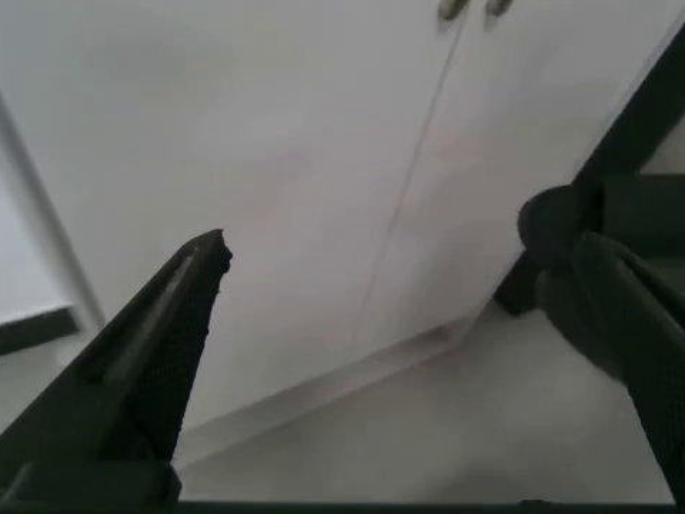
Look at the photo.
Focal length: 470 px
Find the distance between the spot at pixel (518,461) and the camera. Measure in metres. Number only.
0.651
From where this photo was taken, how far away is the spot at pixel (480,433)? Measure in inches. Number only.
27.4
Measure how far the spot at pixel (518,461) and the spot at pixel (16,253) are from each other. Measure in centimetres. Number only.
66.1
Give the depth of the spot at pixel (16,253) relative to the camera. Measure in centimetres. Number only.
41.0
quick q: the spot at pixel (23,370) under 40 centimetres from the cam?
No.
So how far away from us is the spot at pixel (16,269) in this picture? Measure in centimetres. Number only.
41.8
